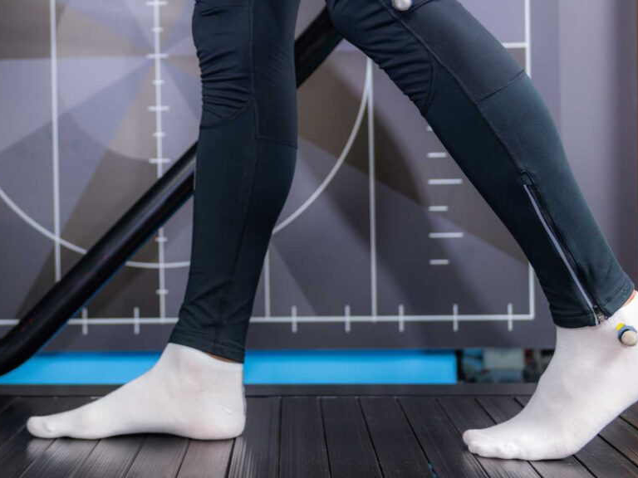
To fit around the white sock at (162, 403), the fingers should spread 10 centimetres.
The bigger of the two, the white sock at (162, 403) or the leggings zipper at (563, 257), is the white sock.
